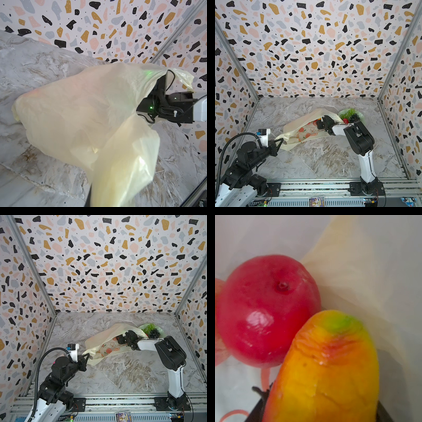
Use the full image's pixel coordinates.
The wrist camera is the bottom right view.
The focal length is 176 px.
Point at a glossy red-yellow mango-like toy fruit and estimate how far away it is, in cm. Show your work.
Position in the image: (326, 374)
Endpoints: (275, 381), (379, 391)
Span in the image = √((379 − 275)² + (391 − 381)²) = 104 px
Physical span ≈ 4.1 cm
Depth = focal length × physical span ÷ span in the image = 176 × 4.1 ÷ 104 = 6.9 cm
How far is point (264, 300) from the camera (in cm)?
9.4
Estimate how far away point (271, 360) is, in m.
0.10
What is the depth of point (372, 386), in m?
0.07
